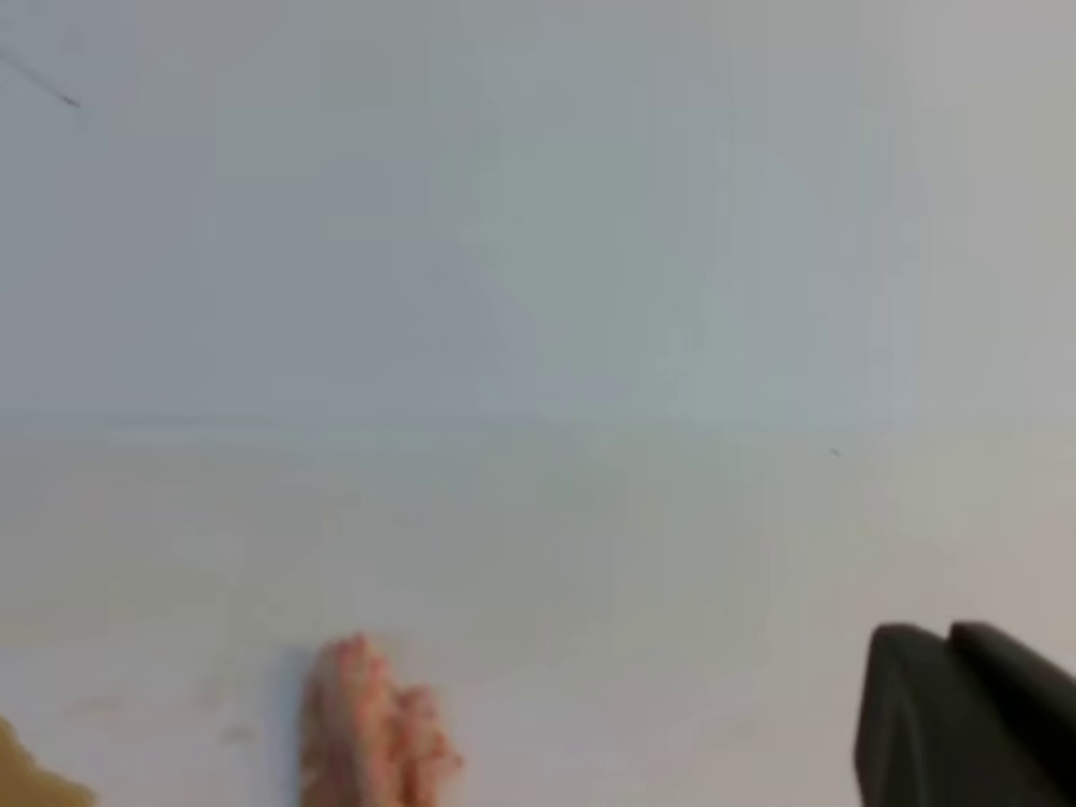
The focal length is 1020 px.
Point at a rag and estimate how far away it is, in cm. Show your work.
Position in the image: (372, 740)
Opposite edges: (300, 720), (441, 720)
Size in pixels = 441 - 300 = 141 px
Real size ≈ 6.2 cm
Depth = focal length × real size / size in pixels = 1020 × 6.2 / 141 = 44.9 cm
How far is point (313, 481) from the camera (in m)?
0.57
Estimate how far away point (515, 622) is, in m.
0.51
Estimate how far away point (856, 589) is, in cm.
54.7
